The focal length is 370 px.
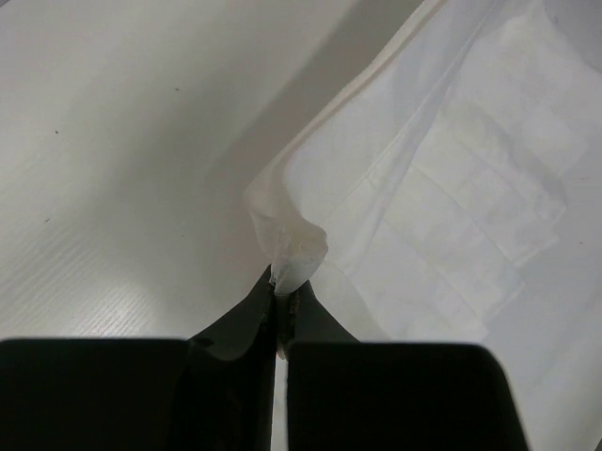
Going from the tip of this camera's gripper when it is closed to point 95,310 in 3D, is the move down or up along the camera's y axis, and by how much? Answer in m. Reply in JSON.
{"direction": "down", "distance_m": 0.039}

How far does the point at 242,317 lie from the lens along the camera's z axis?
9.2 cm

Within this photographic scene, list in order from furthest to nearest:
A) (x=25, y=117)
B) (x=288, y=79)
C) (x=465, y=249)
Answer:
(x=465, y=249), (x=288, y=79), (x=25, y=117)

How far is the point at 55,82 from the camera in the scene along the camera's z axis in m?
0.234

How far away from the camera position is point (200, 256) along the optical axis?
0.271 m

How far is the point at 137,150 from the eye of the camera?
25.3 centimetres

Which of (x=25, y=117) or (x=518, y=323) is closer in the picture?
(x=25, y=117)

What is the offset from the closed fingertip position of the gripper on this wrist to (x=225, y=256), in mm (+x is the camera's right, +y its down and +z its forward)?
(-51, 4, 127)

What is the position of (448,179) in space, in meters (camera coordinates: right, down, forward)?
(0.131, -0.044, 0.328)

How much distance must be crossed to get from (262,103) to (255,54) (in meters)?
0.037

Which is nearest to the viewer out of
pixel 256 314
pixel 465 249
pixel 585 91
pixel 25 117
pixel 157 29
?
pixel 256 314

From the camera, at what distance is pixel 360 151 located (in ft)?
0.981

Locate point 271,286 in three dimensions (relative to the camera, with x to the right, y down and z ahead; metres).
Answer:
(-0.009, 0.018, 0.118)

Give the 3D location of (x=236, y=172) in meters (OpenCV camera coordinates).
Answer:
(-0.048, -0.042, 0.276)

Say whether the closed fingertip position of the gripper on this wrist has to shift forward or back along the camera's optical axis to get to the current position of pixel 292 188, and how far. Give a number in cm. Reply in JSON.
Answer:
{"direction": "forward", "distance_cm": 12.8}

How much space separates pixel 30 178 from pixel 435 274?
1.019ft

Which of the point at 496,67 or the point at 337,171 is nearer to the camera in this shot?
the point at 337,171

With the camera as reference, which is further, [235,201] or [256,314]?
[235,201]

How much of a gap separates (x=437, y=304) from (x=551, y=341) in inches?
6.91

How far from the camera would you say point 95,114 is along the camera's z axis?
0.797 ft

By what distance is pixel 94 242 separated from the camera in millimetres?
247

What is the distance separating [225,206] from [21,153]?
13.2 centimetres

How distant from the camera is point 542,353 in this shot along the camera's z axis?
0.389 metres

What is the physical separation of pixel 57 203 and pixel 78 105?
6.5cm

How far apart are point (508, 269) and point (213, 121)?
11.88 inches

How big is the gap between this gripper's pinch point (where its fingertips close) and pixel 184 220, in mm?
142

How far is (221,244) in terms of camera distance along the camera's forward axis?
0.275 metres
